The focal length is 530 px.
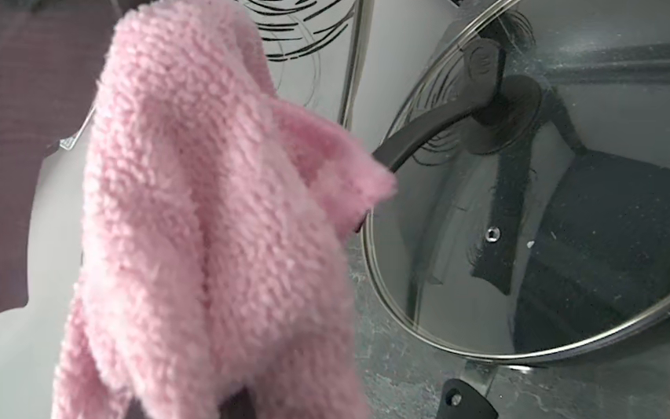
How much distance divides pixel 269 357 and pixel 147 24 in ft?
0.180

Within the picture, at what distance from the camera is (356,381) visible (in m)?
0.095

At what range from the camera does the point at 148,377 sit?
0.253ft

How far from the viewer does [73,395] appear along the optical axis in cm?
8.7

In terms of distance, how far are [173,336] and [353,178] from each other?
5.5 centimetres

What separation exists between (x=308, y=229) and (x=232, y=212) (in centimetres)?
1.2

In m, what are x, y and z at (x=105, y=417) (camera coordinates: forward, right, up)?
(0.087, -0.038, -0.032)

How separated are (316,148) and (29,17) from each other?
0.252ft

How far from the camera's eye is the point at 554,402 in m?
0.430

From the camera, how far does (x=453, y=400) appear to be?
37.6 cm

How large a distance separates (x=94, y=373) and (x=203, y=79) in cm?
5.0

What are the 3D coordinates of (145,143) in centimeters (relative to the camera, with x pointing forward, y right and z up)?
(8.1, -3.1, 1.0)

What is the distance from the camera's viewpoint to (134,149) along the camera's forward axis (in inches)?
3.15

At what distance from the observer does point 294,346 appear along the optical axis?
9.0 cm

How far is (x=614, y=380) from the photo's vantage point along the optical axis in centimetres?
40.9

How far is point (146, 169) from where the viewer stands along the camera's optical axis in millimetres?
81

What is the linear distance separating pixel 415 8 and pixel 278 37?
0.212 meters

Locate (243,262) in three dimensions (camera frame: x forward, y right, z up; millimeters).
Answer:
(86, -15, -8)
